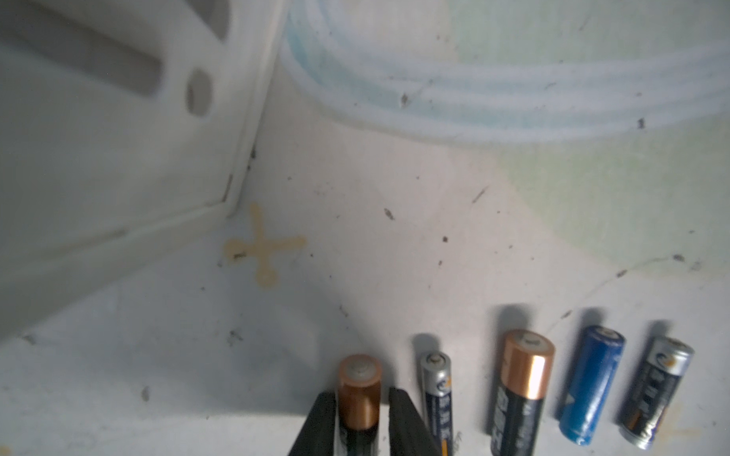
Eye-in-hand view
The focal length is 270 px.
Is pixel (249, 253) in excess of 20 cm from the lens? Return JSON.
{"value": false}
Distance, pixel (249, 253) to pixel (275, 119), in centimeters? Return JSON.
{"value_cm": 3.6}
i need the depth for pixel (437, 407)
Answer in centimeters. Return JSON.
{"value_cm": 8.7}
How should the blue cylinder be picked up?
Close the fingers gently across its sides, lined up with its tilt, and avoid bumping the cells next to it.
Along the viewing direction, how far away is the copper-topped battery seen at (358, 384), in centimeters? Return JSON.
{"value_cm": 7.9}
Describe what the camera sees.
A dark gripper is around a copper-topped battery, with more batteries in a row to its right on a scuffed pale surface and a white plastic container at upper left.
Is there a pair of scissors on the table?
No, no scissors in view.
